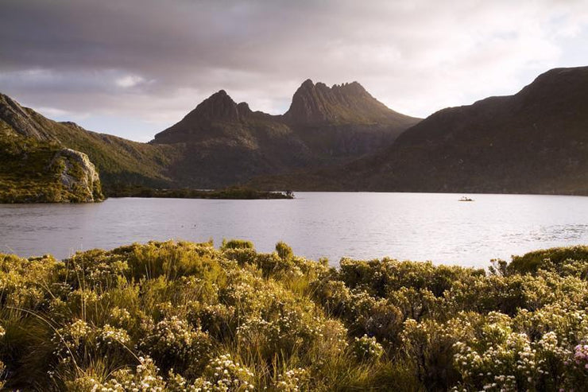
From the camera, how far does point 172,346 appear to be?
6492 millimetres

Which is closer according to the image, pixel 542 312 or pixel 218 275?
pixel 542 312

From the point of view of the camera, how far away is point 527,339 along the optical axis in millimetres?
5582

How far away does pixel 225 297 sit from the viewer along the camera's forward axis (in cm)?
960

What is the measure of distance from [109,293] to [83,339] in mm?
2314

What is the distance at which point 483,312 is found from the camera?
34.8 ft

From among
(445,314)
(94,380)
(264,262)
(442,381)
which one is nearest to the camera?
(94,380)

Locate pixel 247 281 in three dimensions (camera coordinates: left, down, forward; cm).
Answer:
(142, 259, 1130)

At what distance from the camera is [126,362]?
21.2 ft

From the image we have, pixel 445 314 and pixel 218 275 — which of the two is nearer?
pixel 445 314

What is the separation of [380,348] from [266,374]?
2264 mm

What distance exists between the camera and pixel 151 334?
6766 millimetres

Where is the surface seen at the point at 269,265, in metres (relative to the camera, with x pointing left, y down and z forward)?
(1.05, 3.04, 16.11)

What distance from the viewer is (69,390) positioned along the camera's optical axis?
473 centimetres

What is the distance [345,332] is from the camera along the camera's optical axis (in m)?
7.66

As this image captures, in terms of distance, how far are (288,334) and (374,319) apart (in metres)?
3.05

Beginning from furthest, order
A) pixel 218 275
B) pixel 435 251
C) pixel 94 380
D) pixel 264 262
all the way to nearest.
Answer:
pixel 435 251, pixel 264 262, pixel 218 275, pixel 94 380

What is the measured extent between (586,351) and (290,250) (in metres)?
15.5

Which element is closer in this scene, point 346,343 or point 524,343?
point 524,343

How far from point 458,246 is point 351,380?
41.2m

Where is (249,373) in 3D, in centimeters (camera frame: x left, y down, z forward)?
(58, 234, 489)

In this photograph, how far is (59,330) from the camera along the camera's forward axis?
6.82 metres

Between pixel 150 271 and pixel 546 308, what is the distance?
1089 cm
